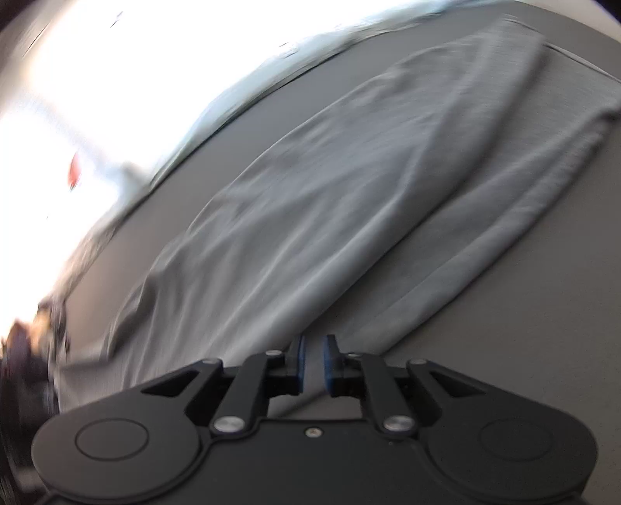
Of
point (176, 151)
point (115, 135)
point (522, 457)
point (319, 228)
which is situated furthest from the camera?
point (176, 151)

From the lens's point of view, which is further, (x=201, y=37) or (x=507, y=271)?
(x=201, y=37)

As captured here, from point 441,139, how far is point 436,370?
198 mm

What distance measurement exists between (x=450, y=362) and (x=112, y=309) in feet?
1.547

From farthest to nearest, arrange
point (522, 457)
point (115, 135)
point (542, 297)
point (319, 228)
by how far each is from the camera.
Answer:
point (115, 135) → point (319, 228) → point (542, 297) → point (522, 457)

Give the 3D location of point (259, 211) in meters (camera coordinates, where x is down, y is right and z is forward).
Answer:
(-0.056, -0.057, 0.280)

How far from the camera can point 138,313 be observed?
301 mm

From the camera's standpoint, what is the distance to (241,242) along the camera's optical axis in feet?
0.885

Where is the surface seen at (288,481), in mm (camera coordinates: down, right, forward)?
(36, -5, 40)

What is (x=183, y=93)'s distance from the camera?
1.306 ft

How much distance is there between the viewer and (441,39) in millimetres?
307

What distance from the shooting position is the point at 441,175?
0.193m

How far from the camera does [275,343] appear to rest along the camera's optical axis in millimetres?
171

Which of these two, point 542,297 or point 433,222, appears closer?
point 542,297

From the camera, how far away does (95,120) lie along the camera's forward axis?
347mm

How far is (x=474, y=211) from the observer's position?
0.179 meters

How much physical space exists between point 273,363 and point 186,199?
38.4cm

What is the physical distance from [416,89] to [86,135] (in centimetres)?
54.0

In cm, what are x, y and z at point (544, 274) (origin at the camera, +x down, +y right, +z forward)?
(0.4, 14.2, 13.9)

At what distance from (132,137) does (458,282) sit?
553 mm

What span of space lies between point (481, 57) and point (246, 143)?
352mm

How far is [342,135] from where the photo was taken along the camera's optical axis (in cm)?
28.4
